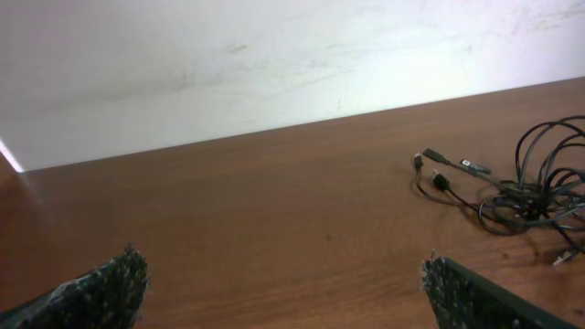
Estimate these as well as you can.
Quick sanity check: is the plug @ column 440, row 181 closer than 300 millimetres to the end effector tips? Answer yes or no.
Answer:
no
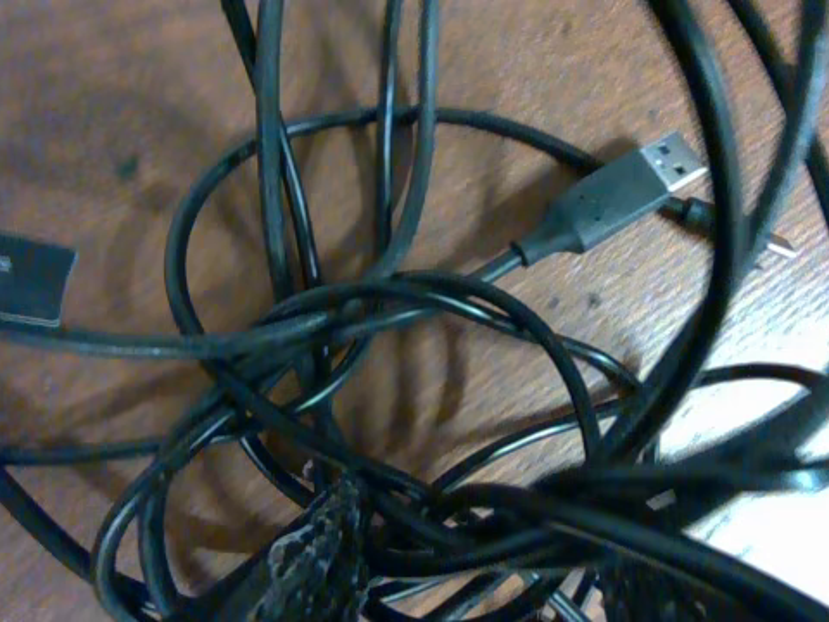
Quick sanity check: is the plug @ column 626, row 189 closer than 40 millimetres to the end effector tips? Answer yes or no.
Answer:
no
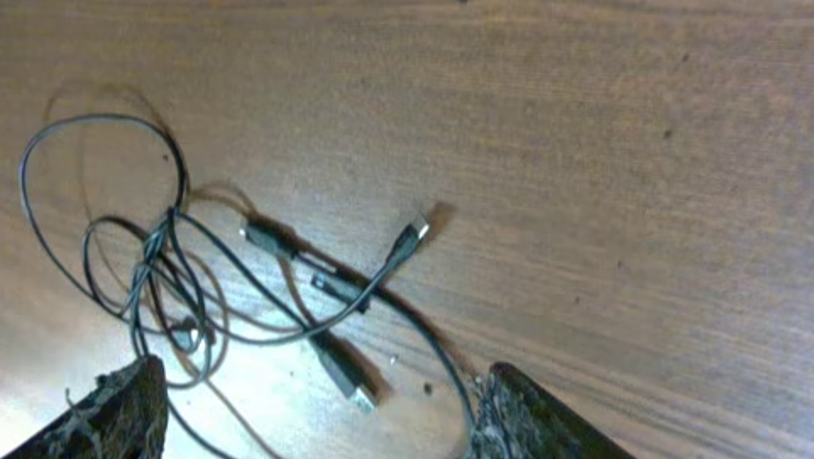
Quick sanity check: is the plug @ column 344, row 370 closer than 300 millimetres to the end effector tips? Answer yes or no.
Answer:
yes
